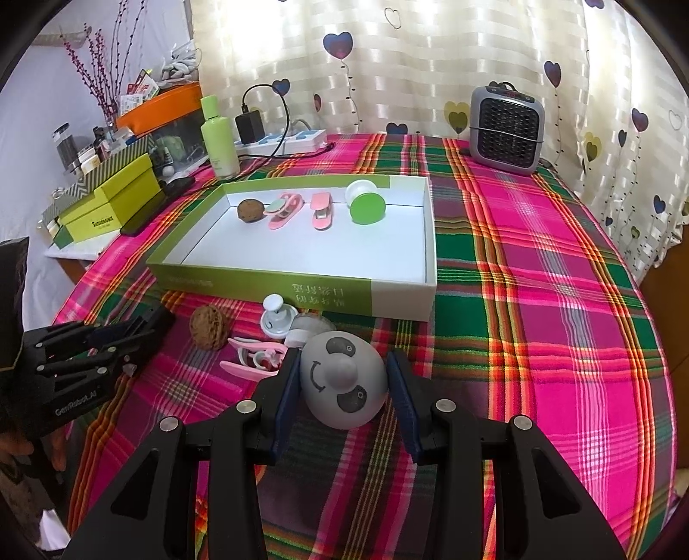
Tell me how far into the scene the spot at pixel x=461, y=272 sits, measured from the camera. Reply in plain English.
It's 7.6 in away.

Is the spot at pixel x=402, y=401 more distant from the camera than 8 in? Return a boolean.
false

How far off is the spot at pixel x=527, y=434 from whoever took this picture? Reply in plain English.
2.2 in from the camera.

